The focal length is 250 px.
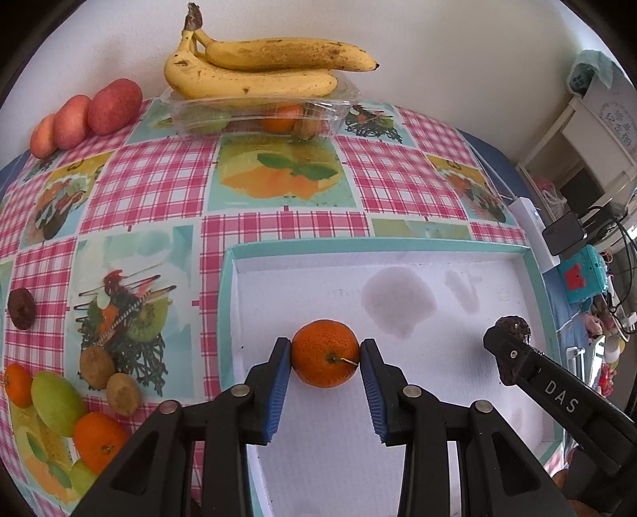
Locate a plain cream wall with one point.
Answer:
(438,47)

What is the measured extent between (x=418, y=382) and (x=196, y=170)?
9.38 inches

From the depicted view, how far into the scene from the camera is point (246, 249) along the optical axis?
0.427ft

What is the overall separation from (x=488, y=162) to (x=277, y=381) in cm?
47.3

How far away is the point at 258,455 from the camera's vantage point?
101 mm

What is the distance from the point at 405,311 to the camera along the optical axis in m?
0.162

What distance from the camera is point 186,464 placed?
46 mm

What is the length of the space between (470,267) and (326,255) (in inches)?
5.64

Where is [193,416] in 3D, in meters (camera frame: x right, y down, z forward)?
(-0.041, 0.050, 0.060)

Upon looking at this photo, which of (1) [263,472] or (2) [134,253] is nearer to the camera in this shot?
(1) [263,472]

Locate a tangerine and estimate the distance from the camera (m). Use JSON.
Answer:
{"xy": [325, 353], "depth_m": 0.109}

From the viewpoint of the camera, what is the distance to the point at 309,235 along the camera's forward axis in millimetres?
170

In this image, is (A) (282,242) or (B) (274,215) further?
(B) (274,215)

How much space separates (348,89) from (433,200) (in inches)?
5.69

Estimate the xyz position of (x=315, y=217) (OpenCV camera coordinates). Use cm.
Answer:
(-0.2, -3.0, 17.9)

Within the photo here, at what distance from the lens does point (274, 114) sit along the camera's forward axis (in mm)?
192

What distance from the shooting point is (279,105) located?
0.185 metres

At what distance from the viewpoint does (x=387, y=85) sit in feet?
1.021

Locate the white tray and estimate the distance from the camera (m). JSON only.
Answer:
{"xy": [398, 245], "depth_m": 0.159}

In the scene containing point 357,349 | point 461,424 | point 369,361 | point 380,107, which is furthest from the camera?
point 380,107
